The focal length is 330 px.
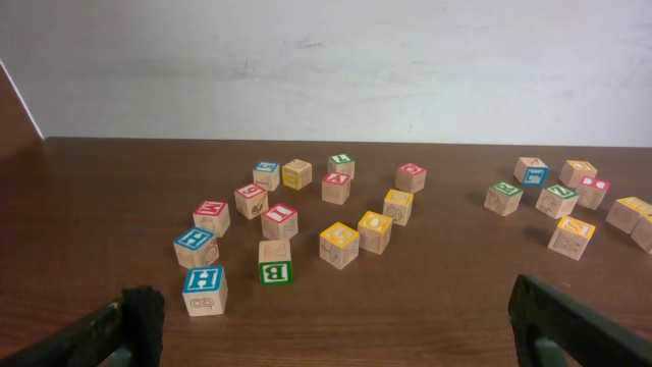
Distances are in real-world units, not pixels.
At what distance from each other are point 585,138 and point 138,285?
0.757 metres

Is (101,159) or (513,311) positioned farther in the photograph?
(101,159)

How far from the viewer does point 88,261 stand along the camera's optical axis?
0.343 meters

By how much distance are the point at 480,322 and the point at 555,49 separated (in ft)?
1.600

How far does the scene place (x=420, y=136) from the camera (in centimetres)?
62.2

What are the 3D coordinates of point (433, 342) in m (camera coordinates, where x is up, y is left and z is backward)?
(-0.129, -0.088, -0.270)

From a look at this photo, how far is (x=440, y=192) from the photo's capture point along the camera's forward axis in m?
0.474

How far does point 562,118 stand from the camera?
599 millimetres

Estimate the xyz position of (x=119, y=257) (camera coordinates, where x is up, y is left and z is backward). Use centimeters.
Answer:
(-7.8, 22.0, -35.0)

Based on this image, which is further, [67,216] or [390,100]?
[390,100]

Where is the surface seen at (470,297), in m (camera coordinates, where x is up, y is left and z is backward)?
(-0.106, -0.135, -0.310)

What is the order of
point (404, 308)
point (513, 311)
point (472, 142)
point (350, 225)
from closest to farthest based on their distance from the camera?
point (513, 311), point (404, 308), point (350, 225), point (472, 142)

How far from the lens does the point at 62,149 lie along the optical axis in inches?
23.08

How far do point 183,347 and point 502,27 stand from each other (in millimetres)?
605

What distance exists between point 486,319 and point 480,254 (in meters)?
0.089

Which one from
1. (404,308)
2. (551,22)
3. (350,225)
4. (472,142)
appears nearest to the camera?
(404,308)

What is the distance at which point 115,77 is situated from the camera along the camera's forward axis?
0.578 metres

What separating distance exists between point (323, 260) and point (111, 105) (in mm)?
518

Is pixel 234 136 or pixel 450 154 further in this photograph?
pixel 234 136

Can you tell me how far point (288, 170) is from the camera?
466mm

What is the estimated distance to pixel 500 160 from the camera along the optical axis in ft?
1.852

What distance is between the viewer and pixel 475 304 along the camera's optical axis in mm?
303

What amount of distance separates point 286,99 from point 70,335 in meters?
0.557
